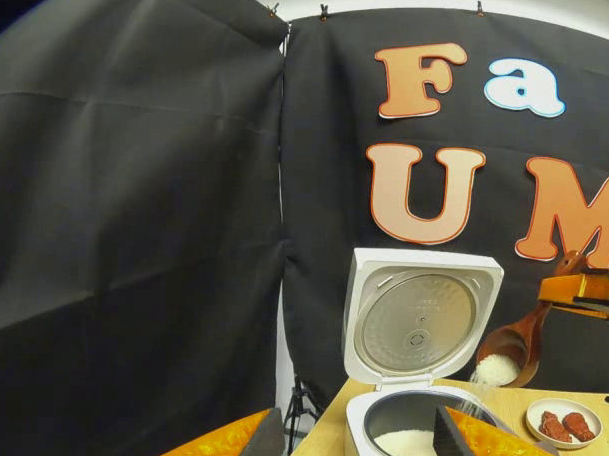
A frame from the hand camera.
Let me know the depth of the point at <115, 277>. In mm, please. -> 503 millimetres
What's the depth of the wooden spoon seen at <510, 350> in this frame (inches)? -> 10.3 inches
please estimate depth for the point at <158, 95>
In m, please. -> 0.557 metres
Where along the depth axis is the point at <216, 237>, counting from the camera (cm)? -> 73.5 centimetres
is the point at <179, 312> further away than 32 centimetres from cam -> yes
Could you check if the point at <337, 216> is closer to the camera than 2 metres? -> yes
